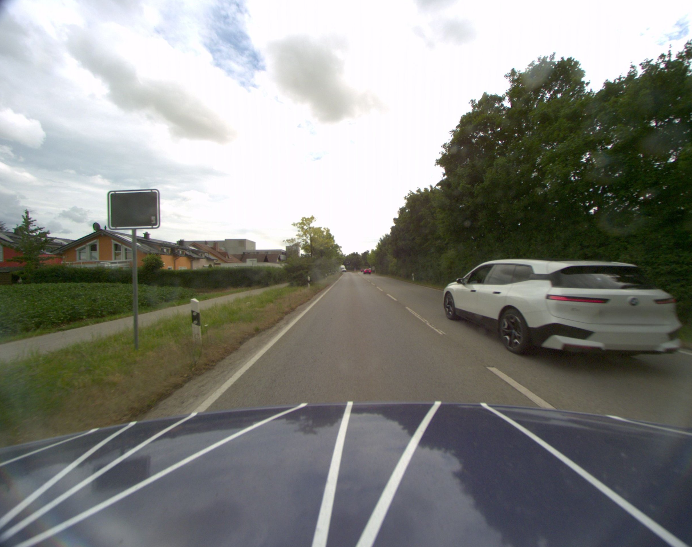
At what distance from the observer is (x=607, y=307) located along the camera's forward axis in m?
2.91

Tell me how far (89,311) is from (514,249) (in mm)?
17769

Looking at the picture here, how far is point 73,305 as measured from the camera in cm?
1153

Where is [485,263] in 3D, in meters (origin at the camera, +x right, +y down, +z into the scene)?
(7.57, -0.54, 13.94)

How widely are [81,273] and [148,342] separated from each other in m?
26.9

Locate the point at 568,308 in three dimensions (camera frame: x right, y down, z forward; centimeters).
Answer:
(294, 47, 337)

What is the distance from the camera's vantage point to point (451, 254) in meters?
19.1

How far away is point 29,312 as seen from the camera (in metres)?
8.53

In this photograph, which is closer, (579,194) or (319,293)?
(579,194)

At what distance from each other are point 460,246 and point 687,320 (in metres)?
15.1

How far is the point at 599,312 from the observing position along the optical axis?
2948 mm

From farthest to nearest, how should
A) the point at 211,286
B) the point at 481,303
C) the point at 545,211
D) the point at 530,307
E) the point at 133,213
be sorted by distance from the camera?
the point at 211,286 → the point at 545,211 → the point at 481,303 → the point at 133,213 → the point at 530,307

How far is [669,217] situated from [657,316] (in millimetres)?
6230

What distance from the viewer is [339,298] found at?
47.2 feet

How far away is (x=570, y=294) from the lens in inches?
132

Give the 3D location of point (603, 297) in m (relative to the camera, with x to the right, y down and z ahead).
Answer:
(3.09, 0.28, 3.05)

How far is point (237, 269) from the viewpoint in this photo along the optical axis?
25347 millimetres

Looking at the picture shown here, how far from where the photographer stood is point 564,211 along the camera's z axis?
811cm

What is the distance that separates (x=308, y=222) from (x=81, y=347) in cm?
2278

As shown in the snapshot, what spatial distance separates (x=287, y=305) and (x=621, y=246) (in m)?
11.1

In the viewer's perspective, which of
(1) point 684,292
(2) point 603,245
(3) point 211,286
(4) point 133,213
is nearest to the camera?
(1) point 684,292

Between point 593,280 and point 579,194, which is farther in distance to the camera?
point 579,194

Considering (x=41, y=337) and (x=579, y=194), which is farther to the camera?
(x=41, y=337)
